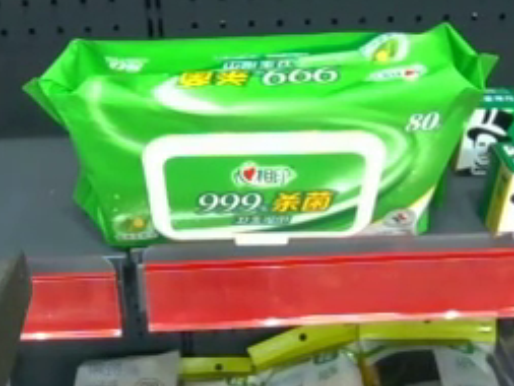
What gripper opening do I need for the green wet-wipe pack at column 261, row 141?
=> approximately 10.4 centimeters
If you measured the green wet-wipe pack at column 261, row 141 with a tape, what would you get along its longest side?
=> approximately 18.3 centimeters
